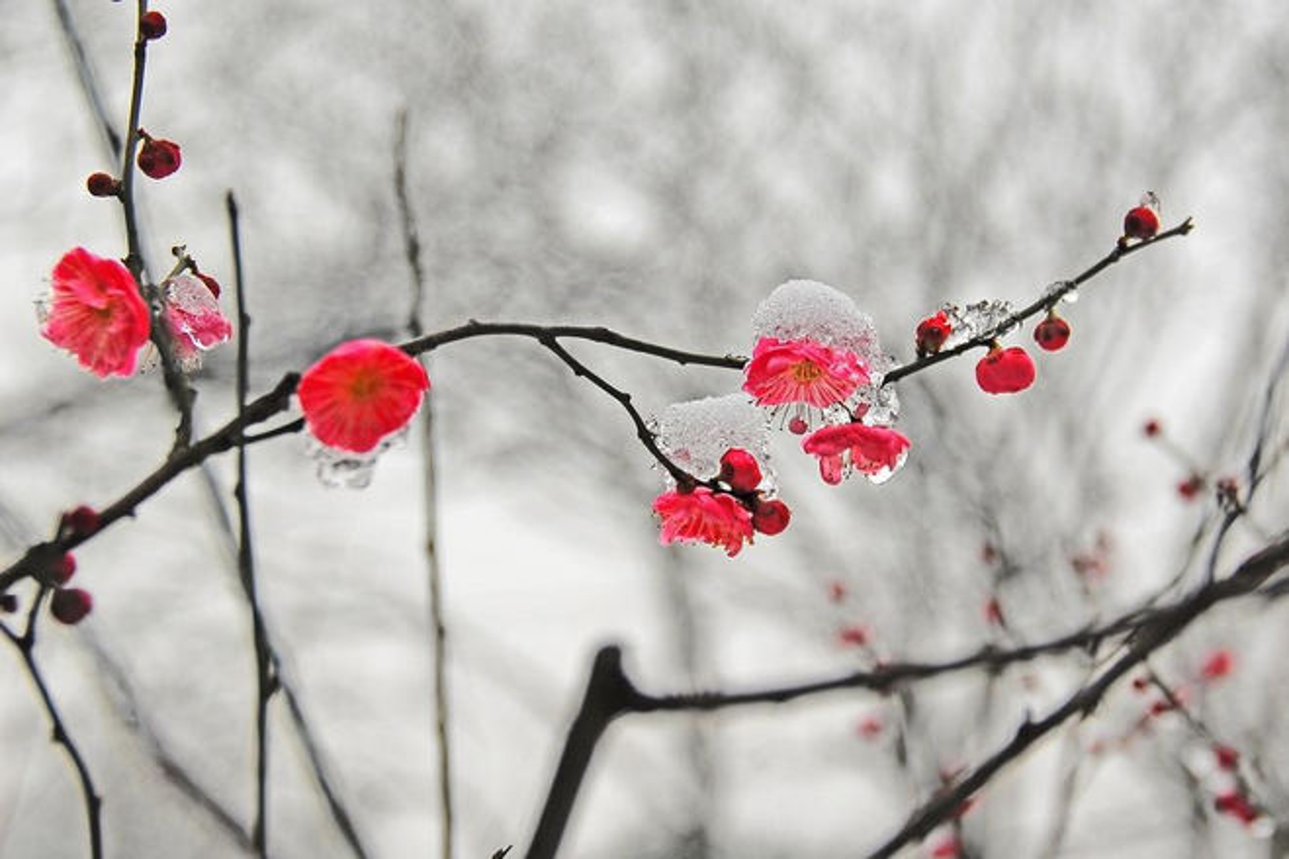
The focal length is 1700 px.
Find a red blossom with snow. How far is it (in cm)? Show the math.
Position in the image: (96, 314)
Edges: (69, 251), (124, 374)
Span in the image = √((124 - 69)² + (374 - 251)²) = 135 px
Real span ≈ 2.5 cm
Distance = focal length × real span / span in the image = 1700 × 2.5 / 135 = 31.5 cm
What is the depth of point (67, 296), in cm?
32.0
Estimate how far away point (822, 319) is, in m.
0.340
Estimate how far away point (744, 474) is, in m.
0.340
